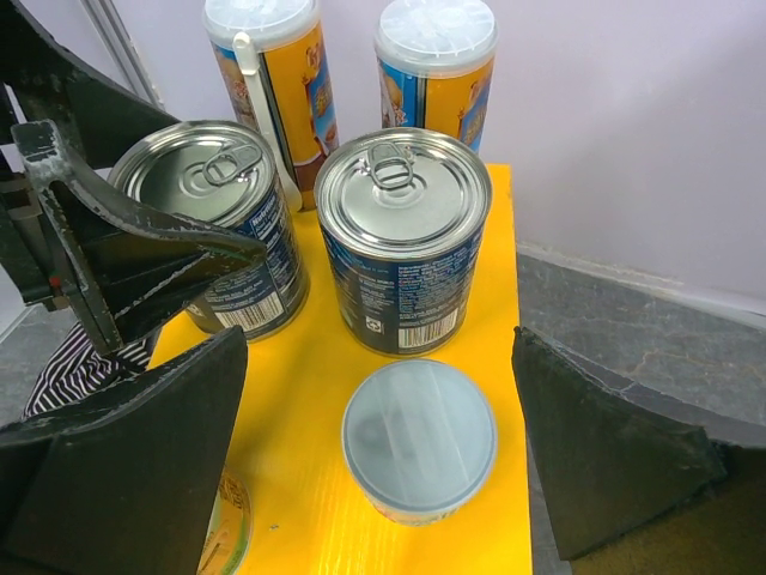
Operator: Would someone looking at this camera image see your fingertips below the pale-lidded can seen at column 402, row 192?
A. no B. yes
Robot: B.
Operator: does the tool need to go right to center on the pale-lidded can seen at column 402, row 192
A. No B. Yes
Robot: B.
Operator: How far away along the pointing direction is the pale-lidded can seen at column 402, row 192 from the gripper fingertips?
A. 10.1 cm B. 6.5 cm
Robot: A.
